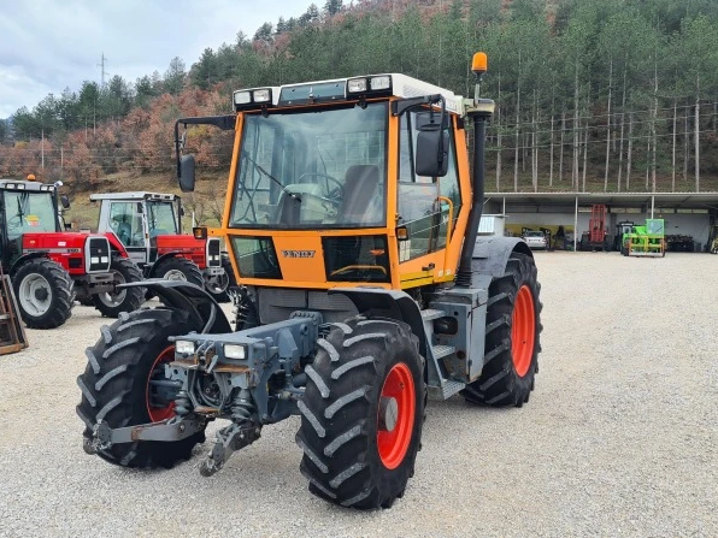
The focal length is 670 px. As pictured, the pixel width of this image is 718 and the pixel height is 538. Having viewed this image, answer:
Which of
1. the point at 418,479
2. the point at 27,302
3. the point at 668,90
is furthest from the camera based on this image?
the point at 668,90

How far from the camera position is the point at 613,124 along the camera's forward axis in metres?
50.4

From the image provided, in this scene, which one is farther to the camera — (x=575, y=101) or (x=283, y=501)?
(x=575, y=101)

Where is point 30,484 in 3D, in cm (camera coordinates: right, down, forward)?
(-216, 142, 434)

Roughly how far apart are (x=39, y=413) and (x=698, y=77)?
50.3 m

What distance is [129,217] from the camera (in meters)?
14.6

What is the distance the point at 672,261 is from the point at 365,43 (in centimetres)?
2904

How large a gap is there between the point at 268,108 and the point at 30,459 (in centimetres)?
311

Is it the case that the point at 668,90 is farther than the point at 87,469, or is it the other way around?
the point at 668,90

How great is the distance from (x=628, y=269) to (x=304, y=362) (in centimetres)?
2392

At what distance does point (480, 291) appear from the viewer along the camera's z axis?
5623mm

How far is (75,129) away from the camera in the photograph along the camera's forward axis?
2616 inches

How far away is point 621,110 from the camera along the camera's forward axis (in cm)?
4990

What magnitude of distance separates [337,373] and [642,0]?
7150 cm

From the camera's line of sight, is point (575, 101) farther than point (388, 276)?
Yes

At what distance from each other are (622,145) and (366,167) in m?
49.2

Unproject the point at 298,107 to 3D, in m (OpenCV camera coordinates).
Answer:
(-0.44, -1.17, 4.82)

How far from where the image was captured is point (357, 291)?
4.06 metres

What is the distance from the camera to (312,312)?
4.86m

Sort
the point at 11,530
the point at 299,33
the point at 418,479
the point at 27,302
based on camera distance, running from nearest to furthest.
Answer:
the point at 11,530, the point at 418,479, the point at 27,302, the point at 299,33

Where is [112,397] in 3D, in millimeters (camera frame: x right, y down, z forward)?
(-1565, 818, 4195)

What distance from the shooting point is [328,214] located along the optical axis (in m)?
4.66

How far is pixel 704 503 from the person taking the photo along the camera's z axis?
4.13m
